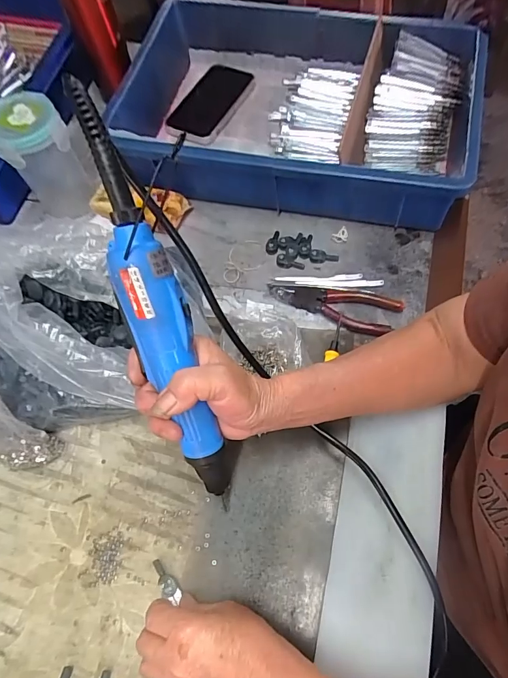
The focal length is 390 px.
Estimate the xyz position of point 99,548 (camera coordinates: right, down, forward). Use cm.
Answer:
(-14.2, 19.9, 34.7)

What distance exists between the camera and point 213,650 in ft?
0.776

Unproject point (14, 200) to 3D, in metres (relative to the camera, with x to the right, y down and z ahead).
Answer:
(-0.274, -0.147, 0.549)

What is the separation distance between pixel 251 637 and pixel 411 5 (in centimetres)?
175.7

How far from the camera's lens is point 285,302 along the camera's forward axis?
18.33 inches

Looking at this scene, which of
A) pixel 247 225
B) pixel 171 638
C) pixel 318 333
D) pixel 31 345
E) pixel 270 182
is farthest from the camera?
pixel 247 225

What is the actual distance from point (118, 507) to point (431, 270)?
42.0 cm

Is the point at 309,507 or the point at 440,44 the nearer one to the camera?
the point at 309,507

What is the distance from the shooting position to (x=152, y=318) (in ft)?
0.868

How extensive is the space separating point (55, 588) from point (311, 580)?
0.232 metres

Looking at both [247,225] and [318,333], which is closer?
[318,333]

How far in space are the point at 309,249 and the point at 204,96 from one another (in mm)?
323

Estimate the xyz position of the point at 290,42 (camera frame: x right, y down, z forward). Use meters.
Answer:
(0.060, -0.375, 0.617)

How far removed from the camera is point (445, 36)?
0.538 meters

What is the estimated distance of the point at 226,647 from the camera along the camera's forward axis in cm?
23.7

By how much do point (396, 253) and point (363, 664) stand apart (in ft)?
1.408

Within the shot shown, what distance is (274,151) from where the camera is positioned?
1.903 ft

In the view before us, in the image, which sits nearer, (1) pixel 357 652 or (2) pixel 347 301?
(1) pixel 357 652

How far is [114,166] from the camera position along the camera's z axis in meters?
0.251

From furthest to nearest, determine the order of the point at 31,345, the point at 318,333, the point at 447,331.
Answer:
the point at 318,333, the point at 31,345, the point at 447,331

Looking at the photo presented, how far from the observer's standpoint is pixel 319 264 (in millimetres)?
487

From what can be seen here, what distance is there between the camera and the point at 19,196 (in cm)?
54.9

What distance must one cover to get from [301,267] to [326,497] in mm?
273
